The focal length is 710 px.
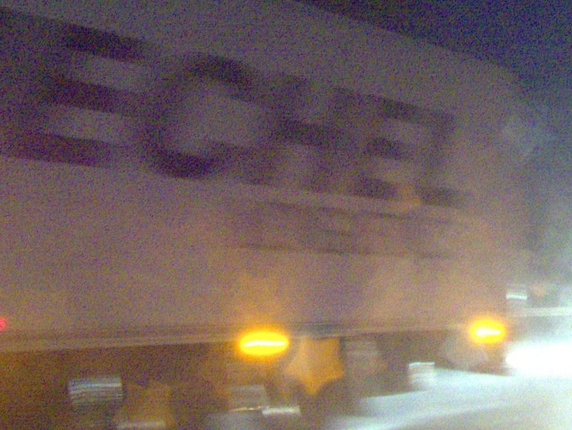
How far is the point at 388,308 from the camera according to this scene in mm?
7089

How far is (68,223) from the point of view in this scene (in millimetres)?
5556

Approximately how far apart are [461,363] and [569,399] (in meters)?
2.33

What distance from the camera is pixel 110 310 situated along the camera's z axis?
220 inches

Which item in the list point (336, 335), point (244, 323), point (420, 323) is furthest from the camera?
point (420, 323)

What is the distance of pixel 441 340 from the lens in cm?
747

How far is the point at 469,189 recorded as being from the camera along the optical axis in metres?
7.84

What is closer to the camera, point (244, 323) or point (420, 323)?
point (244, 323)

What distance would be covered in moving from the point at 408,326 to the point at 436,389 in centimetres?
81

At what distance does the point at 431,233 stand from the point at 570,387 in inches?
161

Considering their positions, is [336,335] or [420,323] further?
[420,323]

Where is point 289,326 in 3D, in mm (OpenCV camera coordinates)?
(45, 965, 6428)

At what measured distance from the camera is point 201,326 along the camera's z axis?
5.98 meters

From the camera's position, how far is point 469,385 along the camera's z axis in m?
7.44

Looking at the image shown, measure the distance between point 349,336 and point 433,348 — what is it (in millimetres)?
1206

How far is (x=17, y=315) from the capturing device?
529 cm

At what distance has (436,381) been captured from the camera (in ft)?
24.3

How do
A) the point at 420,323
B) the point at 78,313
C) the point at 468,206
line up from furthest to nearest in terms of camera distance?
1. the point at 468,206
2. the point at 420,323
3. the point at 78,313

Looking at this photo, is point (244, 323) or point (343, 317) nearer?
point (244, 323)

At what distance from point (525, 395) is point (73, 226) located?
18.9 ft

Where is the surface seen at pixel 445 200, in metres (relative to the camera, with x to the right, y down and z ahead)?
(1.74, -0.15, 7.64)

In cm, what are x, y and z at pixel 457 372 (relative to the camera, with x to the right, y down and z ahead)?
(187, 164, 750)

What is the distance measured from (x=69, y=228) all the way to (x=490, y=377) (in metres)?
4.60
